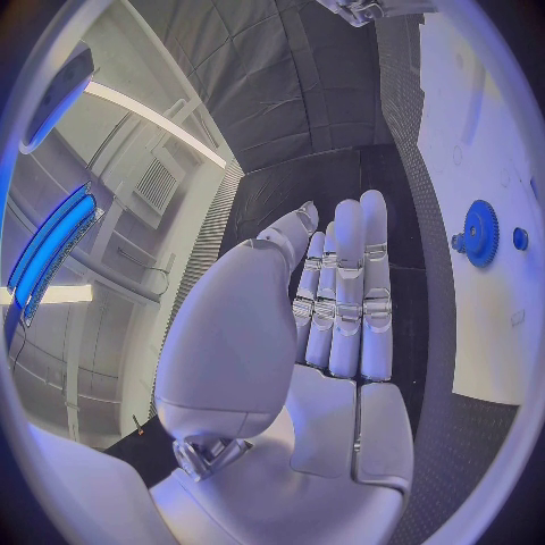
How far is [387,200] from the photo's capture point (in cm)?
68.5

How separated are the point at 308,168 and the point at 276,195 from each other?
0.945 feet

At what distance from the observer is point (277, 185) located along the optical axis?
1087 millimetres

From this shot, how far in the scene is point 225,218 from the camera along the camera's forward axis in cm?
124.9

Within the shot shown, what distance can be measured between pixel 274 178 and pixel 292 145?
0.26 m

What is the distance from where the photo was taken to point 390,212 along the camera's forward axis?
661 mm

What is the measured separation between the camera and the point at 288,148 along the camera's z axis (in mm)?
1069

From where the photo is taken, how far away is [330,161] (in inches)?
36.91

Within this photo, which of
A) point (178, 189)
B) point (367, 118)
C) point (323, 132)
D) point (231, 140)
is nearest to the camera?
point (367, 118)

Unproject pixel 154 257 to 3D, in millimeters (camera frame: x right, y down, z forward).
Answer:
(-1568, -165, 1639)

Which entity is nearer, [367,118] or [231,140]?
[367,118]

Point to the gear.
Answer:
(480,233)

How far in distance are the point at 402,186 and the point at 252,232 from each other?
99.6cm

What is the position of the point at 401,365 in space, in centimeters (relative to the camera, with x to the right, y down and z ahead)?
(54.7, 32.0, 48.5)

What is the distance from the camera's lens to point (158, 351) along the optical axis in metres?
1.06

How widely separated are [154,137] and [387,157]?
2.24 metres

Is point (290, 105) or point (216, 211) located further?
point (216, 211)

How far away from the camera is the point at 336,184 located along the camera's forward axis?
858 mm
